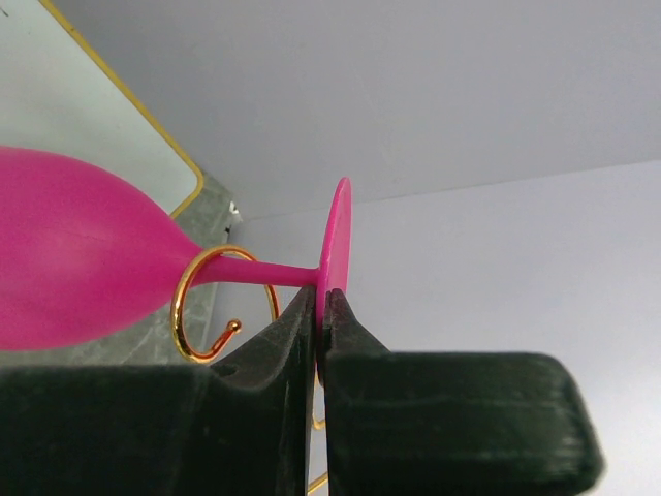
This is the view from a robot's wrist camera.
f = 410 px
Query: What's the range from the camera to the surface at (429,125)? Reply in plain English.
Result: 48.5 centimeters, roughly.
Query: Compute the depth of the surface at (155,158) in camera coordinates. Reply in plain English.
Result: That's 38.7 centimeters.
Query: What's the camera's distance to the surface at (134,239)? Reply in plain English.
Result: The depth is 14.1 centimeters.
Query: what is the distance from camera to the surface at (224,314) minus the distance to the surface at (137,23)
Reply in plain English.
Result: The surface at (224,314) is 25.8 centimeters farther back.
